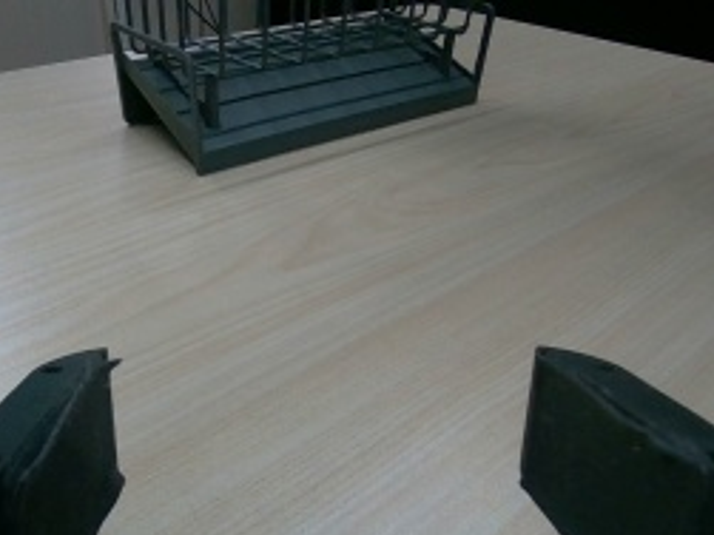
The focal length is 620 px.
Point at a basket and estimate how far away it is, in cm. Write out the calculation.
Pixel: (297, 72)
Endpoints: (120, 86), (476, 86)
Size in the image = 476 - 120 = 356 px
Actual size: about 24.3 cm
Depth = focal length * actual size / size in the image = 620 * 24.3 / 356 = 42.3 cm
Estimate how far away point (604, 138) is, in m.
0.397
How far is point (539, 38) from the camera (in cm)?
59.3
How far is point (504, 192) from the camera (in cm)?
33.5
